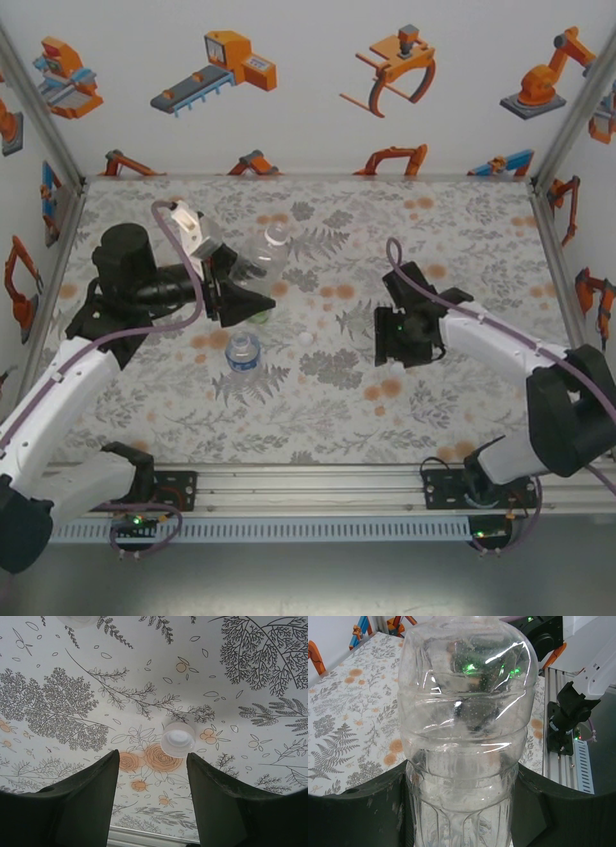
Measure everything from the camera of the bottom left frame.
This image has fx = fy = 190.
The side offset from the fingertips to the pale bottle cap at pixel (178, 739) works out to 2.2 centimetres to the right.
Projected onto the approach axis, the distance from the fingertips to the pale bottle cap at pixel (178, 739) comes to 2.2 centimetres.
